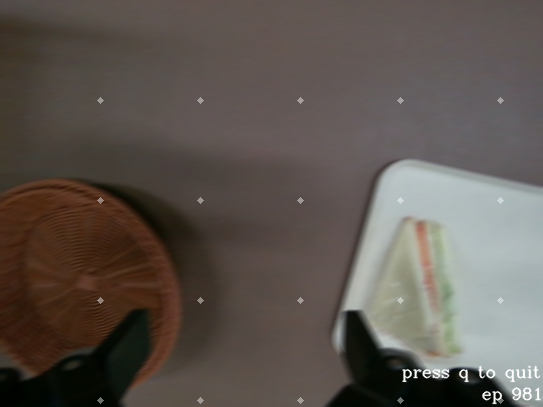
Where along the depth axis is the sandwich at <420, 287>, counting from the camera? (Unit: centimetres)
Approx. 37 centimeters.
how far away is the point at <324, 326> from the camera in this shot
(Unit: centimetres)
Approx. 44 centimeters.
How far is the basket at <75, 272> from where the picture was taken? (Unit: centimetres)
Approx. 45 centimeters.
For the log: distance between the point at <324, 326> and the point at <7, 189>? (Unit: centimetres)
Approx. 48 centimeters.
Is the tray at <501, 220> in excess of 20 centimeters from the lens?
Yes.
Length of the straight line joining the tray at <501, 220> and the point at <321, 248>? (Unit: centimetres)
Approx. 21 centimeters.
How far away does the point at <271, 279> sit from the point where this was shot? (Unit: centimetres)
Approx. 43 centimeters.
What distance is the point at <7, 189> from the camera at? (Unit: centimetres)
Approx. 46 centimeters.
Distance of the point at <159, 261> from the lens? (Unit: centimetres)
Approx. 38 centimeters.
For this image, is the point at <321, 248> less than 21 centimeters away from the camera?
No.
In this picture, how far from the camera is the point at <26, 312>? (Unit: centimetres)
Approx. 47 centimeters.
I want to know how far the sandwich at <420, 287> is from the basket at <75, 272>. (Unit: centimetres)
Approx. 45 centimeters.
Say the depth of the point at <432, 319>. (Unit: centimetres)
Approx. 35 centimeters.
